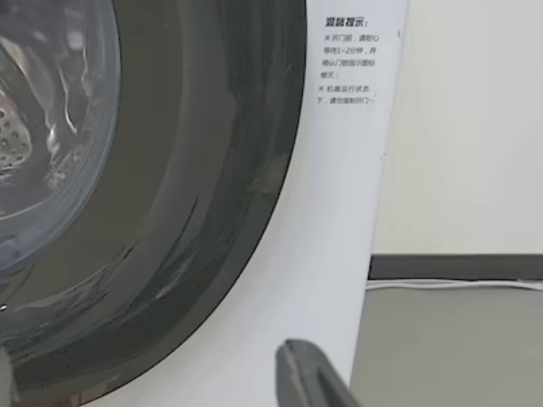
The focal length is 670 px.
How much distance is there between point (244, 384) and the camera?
46.5cm

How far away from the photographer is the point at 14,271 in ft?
1.286

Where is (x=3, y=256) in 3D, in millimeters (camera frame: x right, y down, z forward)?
(-168, 33, 395)

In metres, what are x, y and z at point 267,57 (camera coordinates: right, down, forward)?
(-0.003, -0.068, 0.322)

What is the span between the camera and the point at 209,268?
376 mm

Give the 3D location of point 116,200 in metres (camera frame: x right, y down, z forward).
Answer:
(-0.085, -0.002, 0.360)

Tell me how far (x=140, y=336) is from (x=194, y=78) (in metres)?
0.163

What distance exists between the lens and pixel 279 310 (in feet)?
1.428

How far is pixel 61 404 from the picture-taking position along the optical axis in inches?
16.56

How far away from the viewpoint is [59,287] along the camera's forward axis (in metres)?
0.386

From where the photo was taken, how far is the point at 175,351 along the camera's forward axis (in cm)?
40.8

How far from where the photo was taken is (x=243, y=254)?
375 mm

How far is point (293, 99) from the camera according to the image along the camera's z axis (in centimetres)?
33.5
